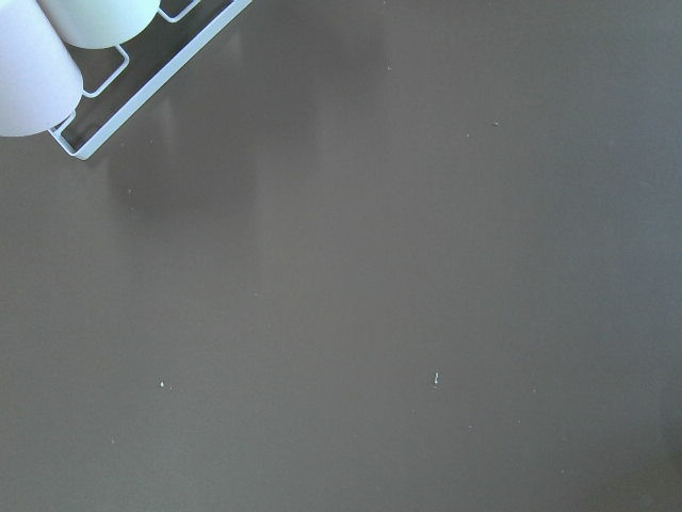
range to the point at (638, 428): 34.8 cm.
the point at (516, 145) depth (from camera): 36.8 cm.
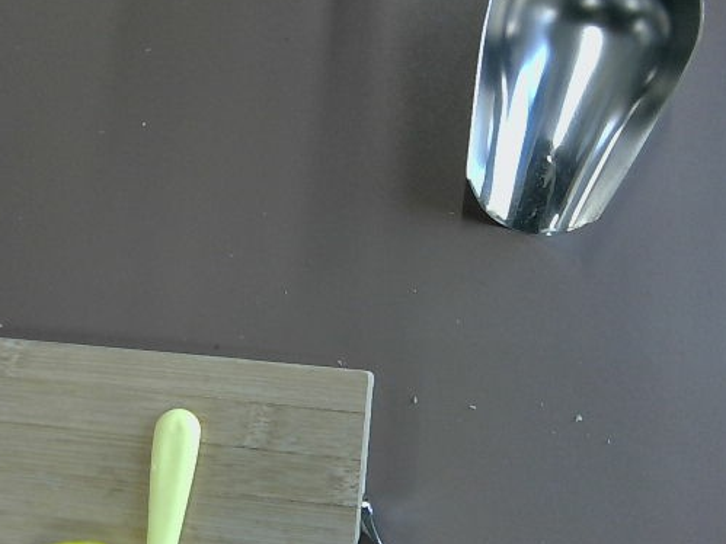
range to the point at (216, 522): 32.1 cm.
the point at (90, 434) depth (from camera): 33.4 cm.
